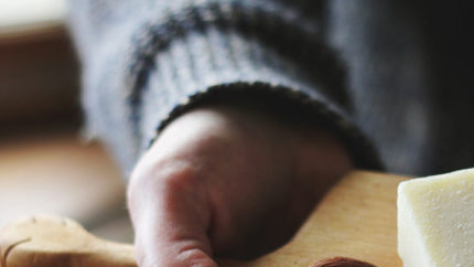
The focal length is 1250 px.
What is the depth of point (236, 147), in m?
0.462
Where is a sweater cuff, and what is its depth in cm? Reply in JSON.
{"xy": [239, 82], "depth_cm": 46.1}
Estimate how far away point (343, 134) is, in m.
0.485
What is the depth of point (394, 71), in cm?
59.7
